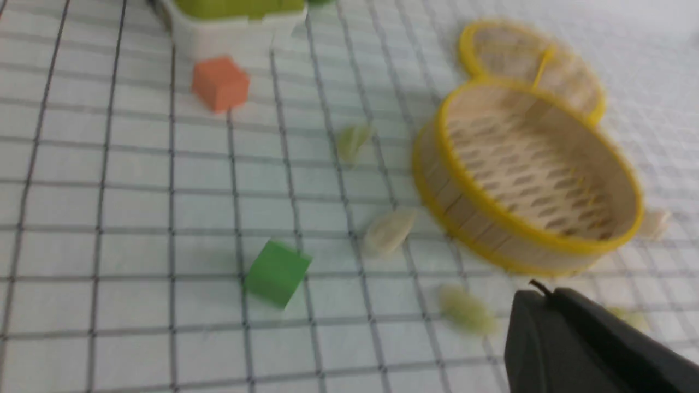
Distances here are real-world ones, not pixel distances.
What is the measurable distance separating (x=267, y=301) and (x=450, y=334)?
148mm

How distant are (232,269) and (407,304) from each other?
0.141 metres

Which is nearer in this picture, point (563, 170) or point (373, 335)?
point (373, 335)

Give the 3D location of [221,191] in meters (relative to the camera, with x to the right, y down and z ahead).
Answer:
(-0.107, -0.009, 0.401)

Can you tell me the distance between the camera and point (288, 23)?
19.23 inches

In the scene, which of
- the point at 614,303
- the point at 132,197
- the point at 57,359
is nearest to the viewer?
the point at 57,359

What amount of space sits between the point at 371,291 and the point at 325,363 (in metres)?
0.070

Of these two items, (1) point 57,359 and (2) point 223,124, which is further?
(2) point 223,124

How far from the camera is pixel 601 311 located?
3.95 inches

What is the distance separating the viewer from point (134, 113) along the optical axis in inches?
16.38

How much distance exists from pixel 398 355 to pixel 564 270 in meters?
0.173

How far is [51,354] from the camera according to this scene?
30.1cm

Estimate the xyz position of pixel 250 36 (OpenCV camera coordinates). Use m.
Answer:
(-0.098, -0.160, 0.477)

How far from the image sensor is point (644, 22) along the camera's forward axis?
0.902 m

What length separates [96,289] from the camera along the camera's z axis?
0.328m

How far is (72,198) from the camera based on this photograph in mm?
358

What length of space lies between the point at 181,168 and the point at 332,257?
5.61 inches

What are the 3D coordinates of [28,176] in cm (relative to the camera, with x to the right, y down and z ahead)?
(-23.3, -1.9, 35.6)

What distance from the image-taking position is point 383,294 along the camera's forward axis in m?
0.396

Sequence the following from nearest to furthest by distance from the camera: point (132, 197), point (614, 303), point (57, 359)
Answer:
point (57, 359)
point (132, 197)
point (614, 303)

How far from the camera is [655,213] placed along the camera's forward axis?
21.49 inches

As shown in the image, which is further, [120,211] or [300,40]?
[300,40]

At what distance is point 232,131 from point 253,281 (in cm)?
15.6
